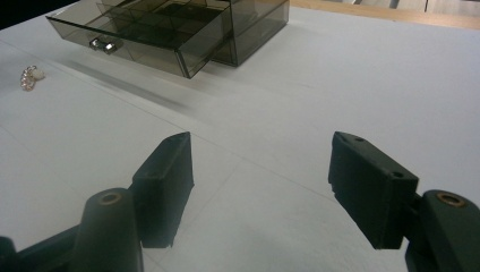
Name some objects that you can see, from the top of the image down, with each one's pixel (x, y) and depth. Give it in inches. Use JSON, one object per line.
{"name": "transparent gray drawer box", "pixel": [178, 37], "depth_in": 11.6}
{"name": "silver beaded jewelry", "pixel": [30, 76], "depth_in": 12.1}

